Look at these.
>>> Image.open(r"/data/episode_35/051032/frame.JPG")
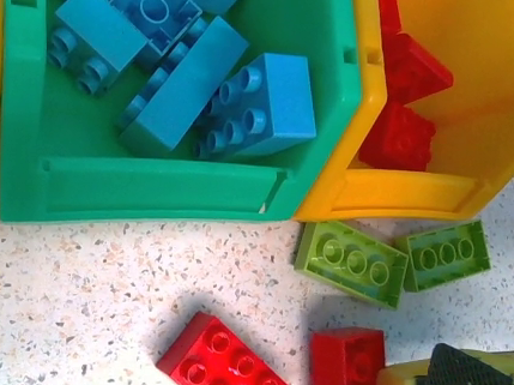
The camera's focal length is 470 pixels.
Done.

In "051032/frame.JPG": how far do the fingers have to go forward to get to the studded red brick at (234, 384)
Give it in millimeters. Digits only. 76
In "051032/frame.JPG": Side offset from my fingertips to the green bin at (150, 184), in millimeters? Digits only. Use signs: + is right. -20
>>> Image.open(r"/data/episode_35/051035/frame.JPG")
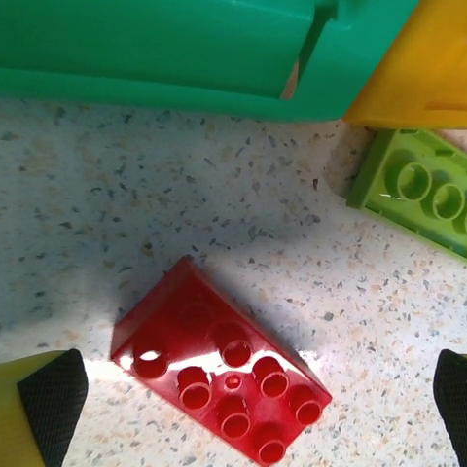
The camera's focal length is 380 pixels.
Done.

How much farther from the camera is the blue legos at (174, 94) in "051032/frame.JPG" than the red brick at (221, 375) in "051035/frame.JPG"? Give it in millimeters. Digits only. 79
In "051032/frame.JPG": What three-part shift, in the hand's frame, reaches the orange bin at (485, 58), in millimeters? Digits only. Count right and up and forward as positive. 145, 30, 182
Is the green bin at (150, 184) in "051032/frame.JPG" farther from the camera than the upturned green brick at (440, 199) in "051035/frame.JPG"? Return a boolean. True
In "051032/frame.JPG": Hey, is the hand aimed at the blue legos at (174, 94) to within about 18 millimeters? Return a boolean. False
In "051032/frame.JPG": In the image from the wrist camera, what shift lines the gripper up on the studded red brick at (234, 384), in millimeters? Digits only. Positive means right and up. 13, -89
